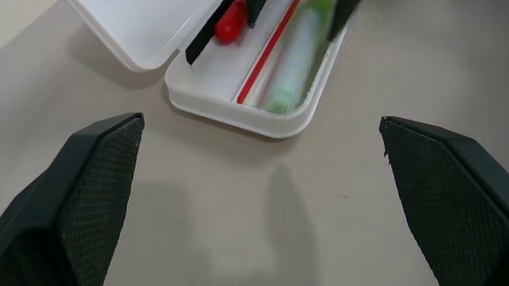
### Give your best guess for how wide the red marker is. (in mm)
17

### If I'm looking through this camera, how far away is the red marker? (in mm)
234

